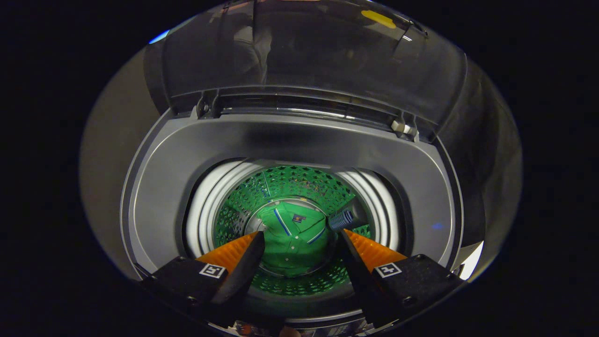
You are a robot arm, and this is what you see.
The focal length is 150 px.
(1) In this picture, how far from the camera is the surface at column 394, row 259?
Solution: About 3.0 inches.
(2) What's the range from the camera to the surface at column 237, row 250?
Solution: About 3.9 inches.
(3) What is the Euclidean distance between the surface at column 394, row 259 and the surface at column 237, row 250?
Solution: About 4.9 inches.
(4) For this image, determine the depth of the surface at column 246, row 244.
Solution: About 4.5 inches.
